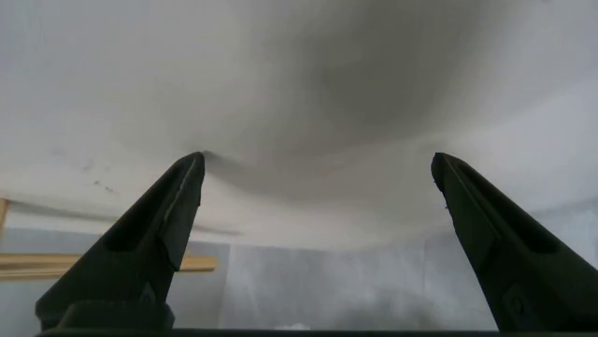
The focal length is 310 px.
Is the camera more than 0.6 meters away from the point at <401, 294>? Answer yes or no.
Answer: yes
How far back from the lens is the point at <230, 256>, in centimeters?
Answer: The point at <230, 256> sits about 98.2 centimeters away.
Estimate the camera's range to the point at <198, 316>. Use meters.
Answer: Looks like 0.881 meters.
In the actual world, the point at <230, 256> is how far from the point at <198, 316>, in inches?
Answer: I'd say 7.4 inches.
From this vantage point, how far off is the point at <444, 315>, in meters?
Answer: The camera is 0.653 meters from the point at <444, 315>.
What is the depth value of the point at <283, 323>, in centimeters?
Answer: Roughly 85.5 centimeters.
